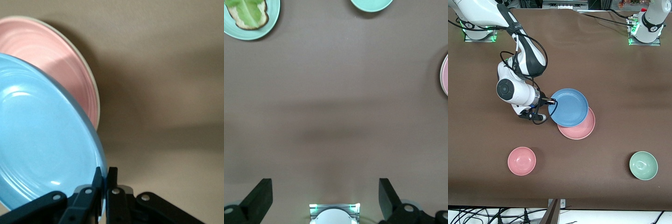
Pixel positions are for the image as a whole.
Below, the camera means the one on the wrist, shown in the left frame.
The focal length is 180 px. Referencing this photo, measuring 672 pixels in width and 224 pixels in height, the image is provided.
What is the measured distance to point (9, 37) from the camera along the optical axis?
0.839 feet

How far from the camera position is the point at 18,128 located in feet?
0.578

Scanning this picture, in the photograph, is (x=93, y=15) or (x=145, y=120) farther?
(x=145, y=120)

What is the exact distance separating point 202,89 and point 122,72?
0.096 m

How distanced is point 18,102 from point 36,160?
0.203 feet

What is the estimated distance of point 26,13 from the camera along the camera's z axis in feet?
0.801

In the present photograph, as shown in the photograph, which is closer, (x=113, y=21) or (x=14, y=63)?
(x=14, y=63)

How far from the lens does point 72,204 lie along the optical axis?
108 millimetres

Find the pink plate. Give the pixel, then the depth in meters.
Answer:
(58, 56), 0.242 meters

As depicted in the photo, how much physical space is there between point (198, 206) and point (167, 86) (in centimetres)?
19.1

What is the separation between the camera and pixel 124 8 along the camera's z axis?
0.648ft

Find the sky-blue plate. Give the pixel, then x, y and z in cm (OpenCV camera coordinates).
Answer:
(30, 135), at (-7.7, 2.2, 17.3)

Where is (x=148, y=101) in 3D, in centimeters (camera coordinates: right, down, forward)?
(4.6, -1.3, 22.9)

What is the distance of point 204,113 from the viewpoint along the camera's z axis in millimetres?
209

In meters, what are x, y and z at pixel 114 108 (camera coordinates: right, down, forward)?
(0.004, -0.005, 0.251)

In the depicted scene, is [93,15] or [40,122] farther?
[93,15]

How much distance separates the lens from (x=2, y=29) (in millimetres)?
250

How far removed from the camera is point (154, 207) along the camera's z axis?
0.322ft

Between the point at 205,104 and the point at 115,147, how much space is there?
140 mm
